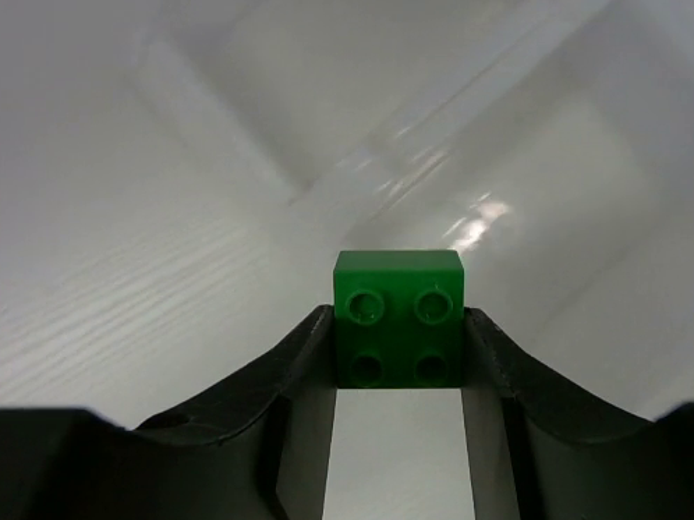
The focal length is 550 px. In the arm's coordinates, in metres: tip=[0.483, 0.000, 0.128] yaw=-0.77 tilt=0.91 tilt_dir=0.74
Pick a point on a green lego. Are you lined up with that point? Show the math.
Green lego: pixel (397, 297)
Spot straight below the gripper: (398, 320)
Error right in the image: about 0.000 m
Error up in the image: about 0.007 m
Image right, in the arm's axes = (cos(yaw), sin(yaw)) = (cos(-0.77), sin(-0.77)) = (0.718, -0.696)
Image up, in the arm's axes = (-sin(yaw), cos(yaw)) = (0.696, 0.718)
Move = error right * image right + error up * image up = 0.000 * (0.718, -0.696) + 0.007 * (0.696, 0.718) = (0.005, 0.005) m
Target = tip + move = (0.483, 0.000) + (0.005, 0.005) = (0.488, 0.005) m
Length of the move = sqrt(0.005^2 + 0.005^2) = 0.007 m
Lined up (within 0.02 m)? 0.007 < 0.02, so yes
